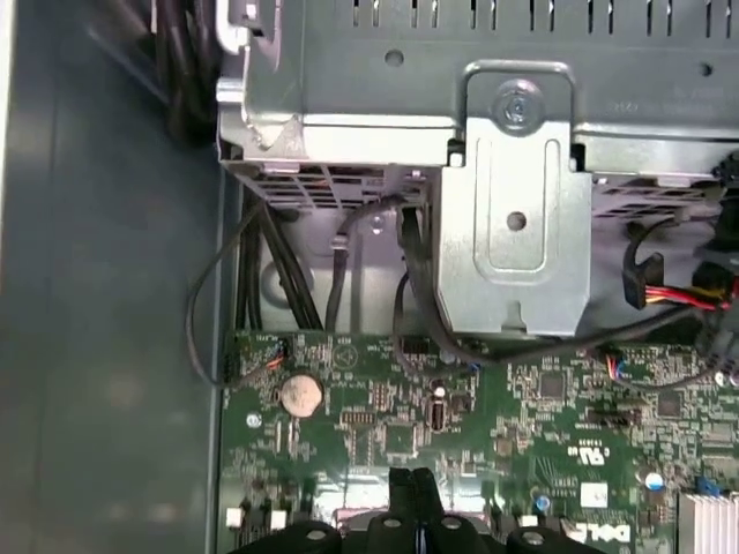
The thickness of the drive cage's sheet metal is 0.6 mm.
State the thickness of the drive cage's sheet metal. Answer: 0.6 mm
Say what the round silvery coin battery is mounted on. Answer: The coin battery is on the green circuit board.
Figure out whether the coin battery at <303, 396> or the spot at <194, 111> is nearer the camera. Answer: The spot at <194, 111>
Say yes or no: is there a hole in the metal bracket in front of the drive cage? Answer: Yes, there is.
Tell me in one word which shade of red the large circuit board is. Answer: Green
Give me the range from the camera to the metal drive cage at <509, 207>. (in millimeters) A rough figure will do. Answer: Approx. 144 millimetres
